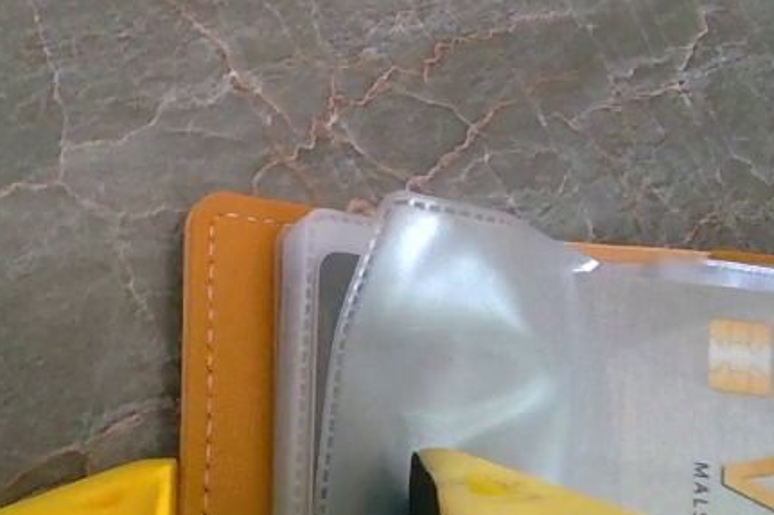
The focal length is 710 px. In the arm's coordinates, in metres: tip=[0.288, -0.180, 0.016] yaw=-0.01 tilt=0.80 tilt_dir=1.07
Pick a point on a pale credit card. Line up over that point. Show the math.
Pale credit card: at (755, 370)
Spot straight below the gripper: (305, 488)
Gap right in the image ~ 0.067 m
Gap up in the image ~ 0.015 m
Image right, in the arm's axes = (cos(yaw), sin(yaw)) = (cos(-0.01), sin(-0.01)) = (1.000, -0.010)
Image up, in the arm's axes = (-sin(yaw), cos(yaw)) = (0.010, 1.000)
Move = gap right * image right + gap up * image up = 0.067 * (1.000, -0.010) + 0.015 * (0.010, 1.000) = (0.067, 0.014) m
Target = tip + move = (0.288, -0.180) + (0.067, 0.014) = (0.355, -0.166) m
Length of the move = sqrt(0.067**2 + 0.014**2) = 0.068 m
Lined up already (within 0.02 m)? 0.068 >= 0.02, so no
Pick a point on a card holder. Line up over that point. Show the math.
Card holder: at (225, 408)
Spot straight below the gripper: (305, 488)
Gap right in the image ~ -0.011 m
Gap up in the image ~ 0.010 m
Image right, in the arm's axes = (cos(yaw), sin(yaw)) = (cos(-0.01), sin(-0.01)) = (1.000, -0.010)
Image up, in the arm's axes = (-sin(yaw), cos(yaw)) = (0.010, 1.000)
Move = gap right * image right + gap up * image up = -0.011 * (1.000, -0.010) + 0.010 * (0.010, 1.000) = (-0.011, 0.010) m
Target = tip + move = (0.288, -0.180) + (-0.011, 0.010) = (0.277, -0.170) m
Length of the move = sqrt((-0.011)**2 + 0.010**2) = 0.015 m
Lined up already (within 0.02 m)? 0.015 < 0.02, so yes
